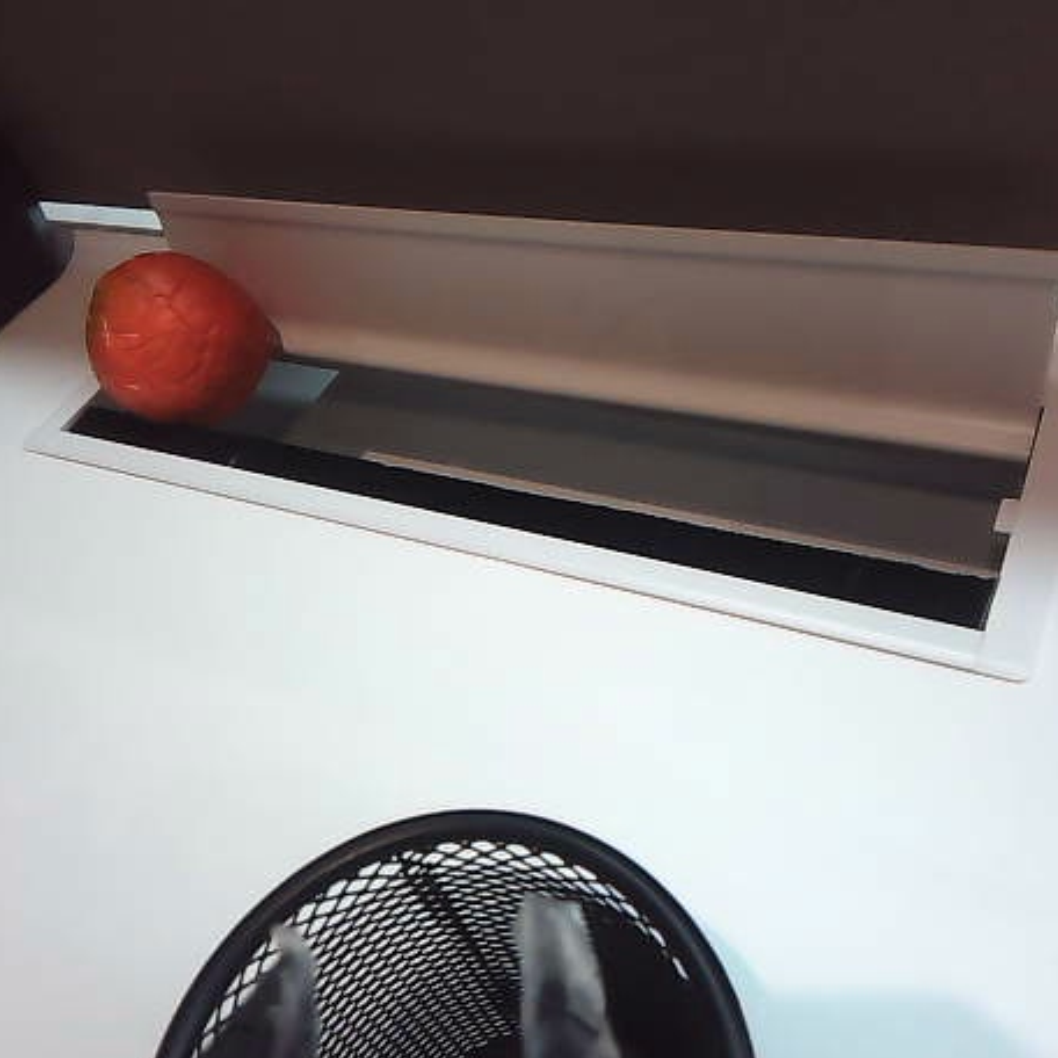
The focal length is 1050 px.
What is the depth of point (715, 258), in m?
0.364
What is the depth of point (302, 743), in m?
0.330
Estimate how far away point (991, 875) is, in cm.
25.3
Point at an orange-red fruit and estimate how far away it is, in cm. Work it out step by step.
Location: (177, 335)
Edge pixels: (87, 336), (277, 336)
Apparent size = 277 - 87 = 190 px
Actual size ≈ 7.7 cm
Depth = focal length × actual size / apparent size = 1050 × 7.7 / 190 = 42.6 cm
